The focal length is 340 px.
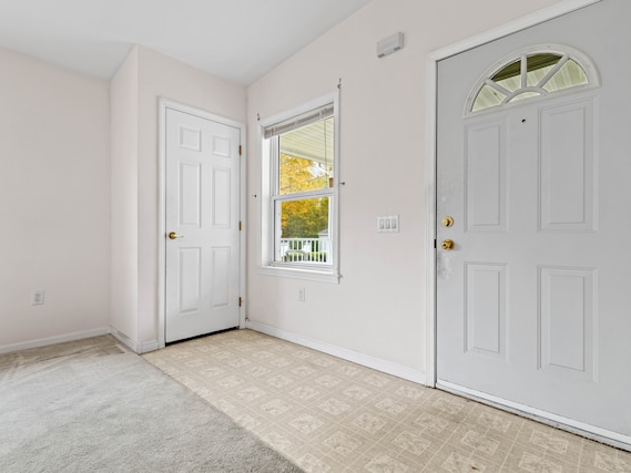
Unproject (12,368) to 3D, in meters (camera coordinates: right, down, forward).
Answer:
(-2.28, 0.99, 2.50)

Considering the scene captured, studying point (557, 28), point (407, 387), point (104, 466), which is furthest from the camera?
point (407, 387)

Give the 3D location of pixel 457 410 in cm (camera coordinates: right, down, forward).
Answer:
(81, 99, 199)

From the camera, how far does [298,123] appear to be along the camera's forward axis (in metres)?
3.28

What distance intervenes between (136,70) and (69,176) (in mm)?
1239

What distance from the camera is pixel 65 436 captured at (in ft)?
5.42

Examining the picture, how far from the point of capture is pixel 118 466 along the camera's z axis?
1.45 m

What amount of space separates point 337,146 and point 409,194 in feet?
2.61

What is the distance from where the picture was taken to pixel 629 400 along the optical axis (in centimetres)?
165

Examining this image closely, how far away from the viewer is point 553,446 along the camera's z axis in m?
1.66

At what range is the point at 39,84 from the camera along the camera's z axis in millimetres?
3035

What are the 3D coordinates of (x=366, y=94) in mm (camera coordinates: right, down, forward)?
(389, -1090, 2646)

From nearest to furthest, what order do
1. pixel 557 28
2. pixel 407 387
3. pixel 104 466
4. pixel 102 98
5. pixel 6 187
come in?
pixel 104 466 < pixel 557 28 < pixel 407 387 < pixel 6 187 < pixel 102 98

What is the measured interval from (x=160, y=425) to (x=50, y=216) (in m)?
2.44

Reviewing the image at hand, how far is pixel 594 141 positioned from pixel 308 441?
6.69 ft

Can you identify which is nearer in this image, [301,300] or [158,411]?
[158,411]

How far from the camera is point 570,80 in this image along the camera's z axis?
1.82 meters

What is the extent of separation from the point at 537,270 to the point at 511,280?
137 mm

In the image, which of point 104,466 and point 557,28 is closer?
point 104,466

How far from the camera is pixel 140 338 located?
290 centimetres

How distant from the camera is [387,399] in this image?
6.90 ft

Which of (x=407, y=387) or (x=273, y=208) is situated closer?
(x=407, y=387)

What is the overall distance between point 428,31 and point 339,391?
8.00 feet
